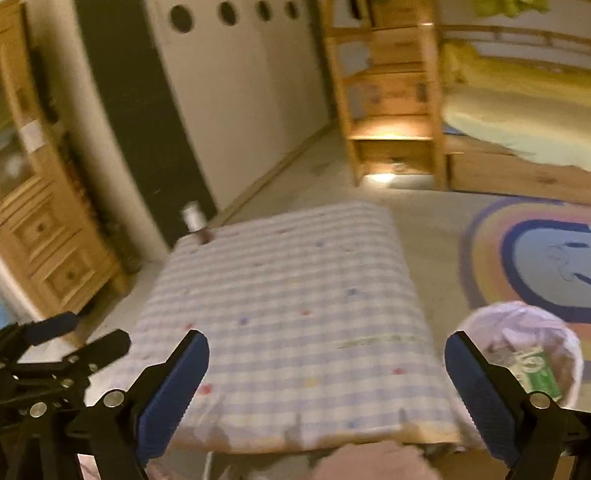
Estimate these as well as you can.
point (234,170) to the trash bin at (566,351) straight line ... 1.67 m.
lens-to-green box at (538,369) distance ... 0.37 m.
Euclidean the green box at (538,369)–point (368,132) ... 1.32 m.
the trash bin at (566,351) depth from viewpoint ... 0.36 m.
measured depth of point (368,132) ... 1.45 m.
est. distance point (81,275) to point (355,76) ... 1.68 m.
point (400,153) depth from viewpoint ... 1.50 m.
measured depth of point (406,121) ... 1.47 m.
